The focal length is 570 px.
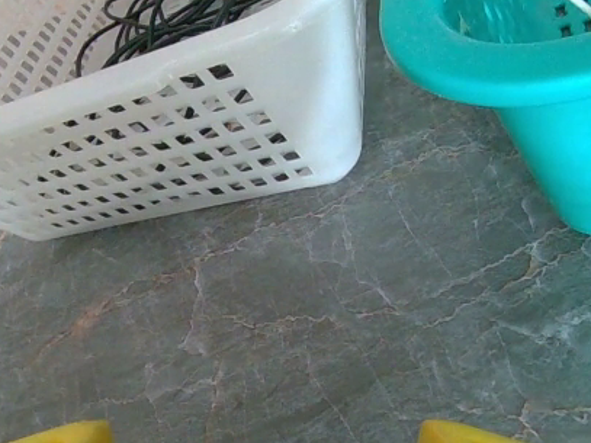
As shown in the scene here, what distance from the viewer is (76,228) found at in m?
0.285

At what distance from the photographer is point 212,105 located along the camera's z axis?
18.4 centimetres

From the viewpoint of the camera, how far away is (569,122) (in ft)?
0.418

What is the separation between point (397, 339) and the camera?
198mm

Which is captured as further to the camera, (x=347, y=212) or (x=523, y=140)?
(x=347, y=212)

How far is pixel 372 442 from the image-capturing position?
0.591 feet

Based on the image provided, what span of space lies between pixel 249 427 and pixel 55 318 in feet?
0.419

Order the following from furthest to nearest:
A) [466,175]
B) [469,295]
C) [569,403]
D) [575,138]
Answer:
1. [466,175]
2. [469,295]
3. [569,403]
4. [575,138]

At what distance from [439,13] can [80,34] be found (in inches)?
13.16

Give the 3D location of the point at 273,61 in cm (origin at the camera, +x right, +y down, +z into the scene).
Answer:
(-0.7, -4.7, 16.8)

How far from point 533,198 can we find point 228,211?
13.2 centimetres

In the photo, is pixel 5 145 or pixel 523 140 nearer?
pixel 523 140

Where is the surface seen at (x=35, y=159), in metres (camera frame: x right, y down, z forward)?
(-0.101, -0.024, 0.215)

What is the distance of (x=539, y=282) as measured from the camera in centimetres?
19.1

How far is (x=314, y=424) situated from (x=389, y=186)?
103mm

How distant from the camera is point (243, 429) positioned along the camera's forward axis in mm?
199

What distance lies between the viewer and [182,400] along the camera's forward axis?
0.216 meters

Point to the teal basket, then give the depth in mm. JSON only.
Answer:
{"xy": [520, 79], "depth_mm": 103}

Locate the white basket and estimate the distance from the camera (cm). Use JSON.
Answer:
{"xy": [83, 167], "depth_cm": 22.2}
